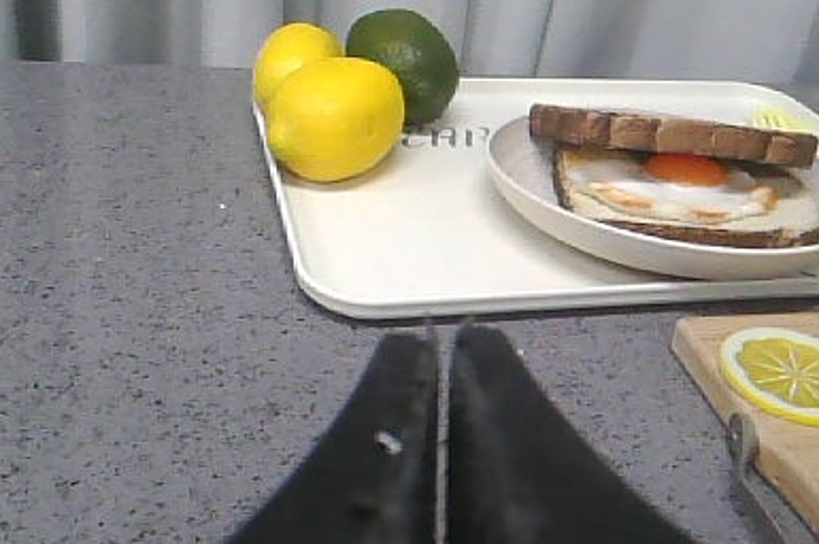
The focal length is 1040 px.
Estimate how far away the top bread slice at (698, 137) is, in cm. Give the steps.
Actual size ≈ 14.6 cm
Edges: (531, 121), (815, 149)
Apparent size = √((815 - 531)² + (149 - 121)²) = 285 px
Distance = focal length · actual size / apparent size = 1040 · 14.6 / 285 = 53.3 cm
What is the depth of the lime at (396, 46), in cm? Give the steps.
Actual size ≈ 7.3 cm
Edges: (369, 14), (446, 105)
Apparent size = √((446 - 369)² + (105 - 14)²) = 119 px
Distance = focal length · actual size / apparent size = 1040 · 7.3 / 119 = 63.8 cm
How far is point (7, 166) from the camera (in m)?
0.540
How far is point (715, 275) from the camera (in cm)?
49.0
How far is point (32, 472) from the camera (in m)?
0.345
